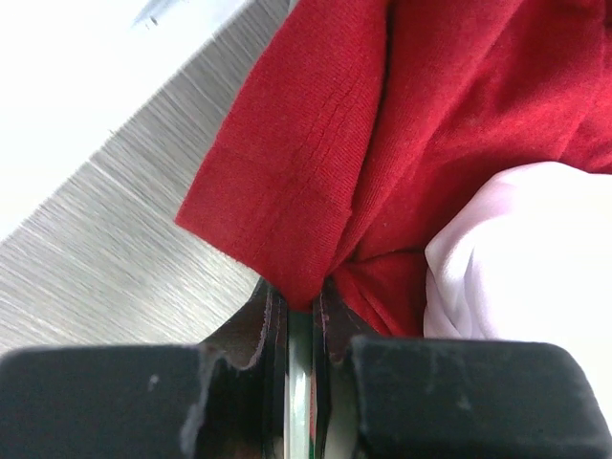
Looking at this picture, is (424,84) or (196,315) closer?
(424,84)

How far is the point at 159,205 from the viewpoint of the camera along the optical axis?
0.586 ft

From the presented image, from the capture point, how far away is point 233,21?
0.147m

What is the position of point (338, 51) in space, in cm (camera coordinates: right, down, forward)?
(0.9, -4.8, 10.0)

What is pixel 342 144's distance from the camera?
0.359 ft

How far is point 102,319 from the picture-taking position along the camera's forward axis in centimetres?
20.6

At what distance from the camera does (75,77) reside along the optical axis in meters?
0.147

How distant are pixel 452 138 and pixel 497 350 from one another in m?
0.140

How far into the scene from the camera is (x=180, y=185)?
0.576ft

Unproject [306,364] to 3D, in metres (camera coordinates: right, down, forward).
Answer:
(0.000, 0.040, 0.113)

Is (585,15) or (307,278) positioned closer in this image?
(307,278)

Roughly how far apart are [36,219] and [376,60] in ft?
0.538

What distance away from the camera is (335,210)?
0.367ft

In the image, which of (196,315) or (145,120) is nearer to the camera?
(145,120)

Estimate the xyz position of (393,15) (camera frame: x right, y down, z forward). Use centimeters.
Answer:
(2.6, -6.5, 11.2)

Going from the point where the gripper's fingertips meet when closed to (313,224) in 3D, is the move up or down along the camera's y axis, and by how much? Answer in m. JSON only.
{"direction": "up", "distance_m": 0.020}

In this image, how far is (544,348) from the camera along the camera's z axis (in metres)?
0.035

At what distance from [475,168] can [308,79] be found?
0.106 metres

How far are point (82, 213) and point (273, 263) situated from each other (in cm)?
11.5

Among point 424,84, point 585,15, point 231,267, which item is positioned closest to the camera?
point 424,84

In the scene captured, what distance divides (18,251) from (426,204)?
19.4cm

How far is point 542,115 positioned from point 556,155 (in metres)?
0.028

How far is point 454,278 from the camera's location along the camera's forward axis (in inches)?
6.11

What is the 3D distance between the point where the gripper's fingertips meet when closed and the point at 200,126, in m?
0.079

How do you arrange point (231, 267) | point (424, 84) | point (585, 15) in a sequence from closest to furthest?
point (424, 84) < point (585, 15) < point (231, 267)

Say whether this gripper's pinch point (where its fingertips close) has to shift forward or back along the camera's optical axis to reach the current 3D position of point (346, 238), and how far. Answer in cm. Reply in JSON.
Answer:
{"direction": "back", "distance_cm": 2.1}

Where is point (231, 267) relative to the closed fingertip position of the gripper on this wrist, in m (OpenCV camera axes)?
(-0.037, 0.001, 0.054)
